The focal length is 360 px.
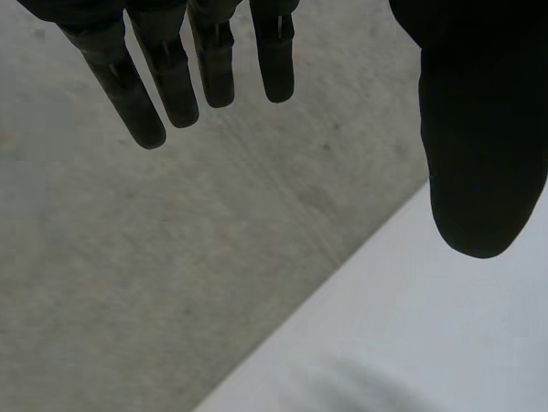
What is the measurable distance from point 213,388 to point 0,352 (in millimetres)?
245

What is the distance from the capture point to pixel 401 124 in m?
0.610

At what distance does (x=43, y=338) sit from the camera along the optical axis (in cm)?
41.3

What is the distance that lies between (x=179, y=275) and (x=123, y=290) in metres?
0.069

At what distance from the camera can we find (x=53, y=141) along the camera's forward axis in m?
0.441

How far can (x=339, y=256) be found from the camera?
54.2 centimetres

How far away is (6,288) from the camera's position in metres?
0.408

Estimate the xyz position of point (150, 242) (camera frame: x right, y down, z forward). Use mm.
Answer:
(-158, 46, 461)

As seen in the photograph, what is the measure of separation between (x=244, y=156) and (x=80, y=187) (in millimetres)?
215

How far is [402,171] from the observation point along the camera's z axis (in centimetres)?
59.8

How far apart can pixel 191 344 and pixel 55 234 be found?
0.702 ft

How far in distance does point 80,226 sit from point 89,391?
0.638 feet

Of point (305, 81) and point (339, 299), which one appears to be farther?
point (305, 81)

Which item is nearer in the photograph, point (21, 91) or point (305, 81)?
point (21, 91)

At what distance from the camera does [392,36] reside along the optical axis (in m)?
0.627

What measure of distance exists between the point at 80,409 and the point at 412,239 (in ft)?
1.476

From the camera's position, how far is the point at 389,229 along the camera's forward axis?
538 millimetres

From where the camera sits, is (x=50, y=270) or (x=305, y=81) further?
(x=305, y=81)

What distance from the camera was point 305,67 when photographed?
1.852ft

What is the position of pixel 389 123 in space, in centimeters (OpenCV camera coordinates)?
(19.4, -14.0, 60.2)

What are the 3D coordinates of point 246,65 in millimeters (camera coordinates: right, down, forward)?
(-41, -209, 534)
